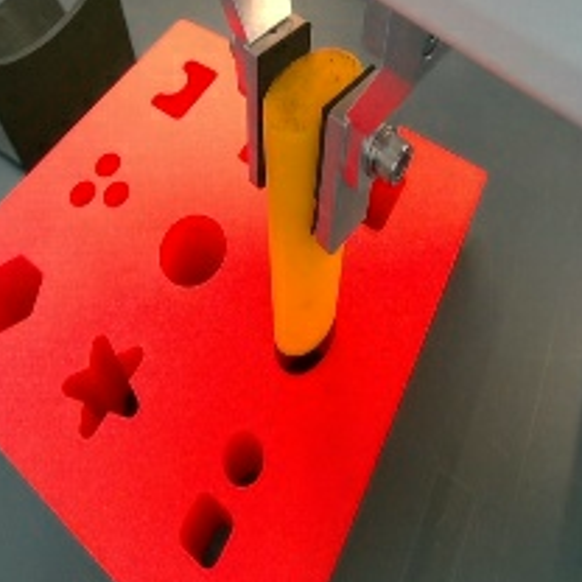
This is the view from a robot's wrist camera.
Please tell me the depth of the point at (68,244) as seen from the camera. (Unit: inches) about 9.0 inches
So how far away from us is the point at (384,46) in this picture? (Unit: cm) about 9.6 centimeters
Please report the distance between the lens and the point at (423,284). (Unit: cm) about 21.7 centimeters
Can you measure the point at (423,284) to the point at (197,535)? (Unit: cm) about 13.7 centimeters
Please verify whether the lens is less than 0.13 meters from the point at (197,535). no
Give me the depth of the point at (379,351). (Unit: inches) about 8.0 inches
